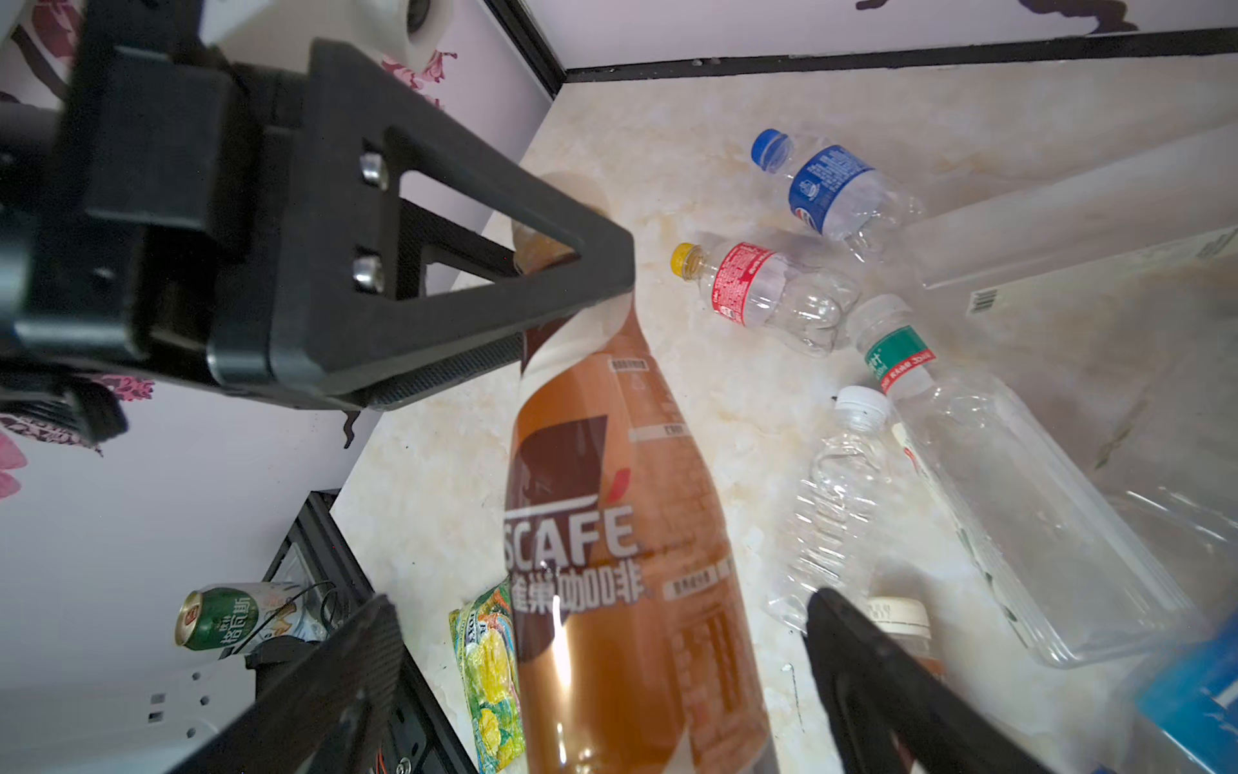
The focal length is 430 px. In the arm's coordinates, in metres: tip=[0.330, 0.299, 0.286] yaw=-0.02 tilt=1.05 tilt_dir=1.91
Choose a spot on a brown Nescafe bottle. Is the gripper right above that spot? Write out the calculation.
Brown Nescafe bottle: at (634, 643)
Going straight down, the gripper lands at: (596, 615)
Error right in the image ~ 0.012 m
Error up in the image ~ -0.004 m
Image right, in the arm's axes = (cos(yaw), sin(yaw)) = (cos(-0.02), sin(-0.02)) = (1.000, -0.020)
Image up, in the arm's axes = (-sin(yaw), cos(yaw)) = (0.020, 1.000)
Move = error right * image right + error up * image up = 0.012 * (1.000, -0.020) + (-0.004) * (0.020, 1.000) = (0.012, -0.004) m
New position = tip + move = (0.330, 0.299) + (0.012, -0.004) = (0.342, 0.295) m
Distance to move = sqrt(0.012**2 + (-0.004)**2) = 0.013 m
Lined up (within 0.02 m)? 0.013 < 0.02, so yes
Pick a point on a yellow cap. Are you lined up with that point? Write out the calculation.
Yellow cap: at (685, 248)
Going straight down, the gripper lands at: (596, 615)
Error right in the image ~ -0.033 m, ignoring height (the point only appears right of the landing spot because of the viewpoint)
Error up in the image ~ 0.276 m
Image right, in the arm's axes = (cos(yaw), sin(yaw)) = (cos(-0.02), sin(-0.02)) = (1.000, -0.020)
Image up, in the arm's axes = (-sin(yaw), cos(yaw)) = (0.020, 1.000)
Move = error right * image right + error up * image up = -0.033 * (1.000, -0.020) + 0.276 * (0.020, 1.000) = (-0.027, 0.277) m
New position = tip + move = (0.330, 0.299) + (-0.027, 0.277) = (0.303, 0.576) m
Distance to move = sqrt((-0.027)**2 + 0.277**2) = 0.278 m
Lined up (within 0.02 m)? 0.278 >= 0.02, so no
